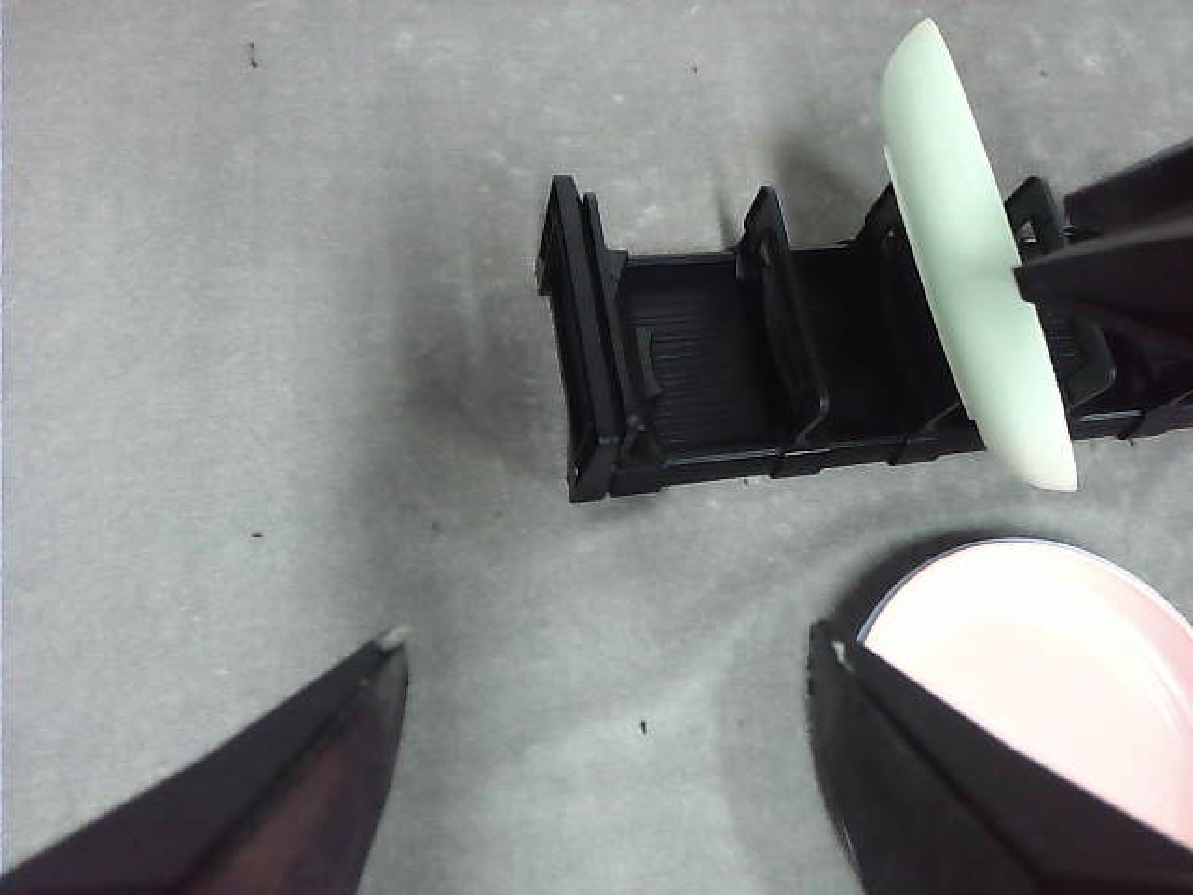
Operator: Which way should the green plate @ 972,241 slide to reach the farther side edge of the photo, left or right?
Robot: Left.
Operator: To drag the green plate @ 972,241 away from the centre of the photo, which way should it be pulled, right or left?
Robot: Right.
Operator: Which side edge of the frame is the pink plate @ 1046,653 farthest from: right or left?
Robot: Left.
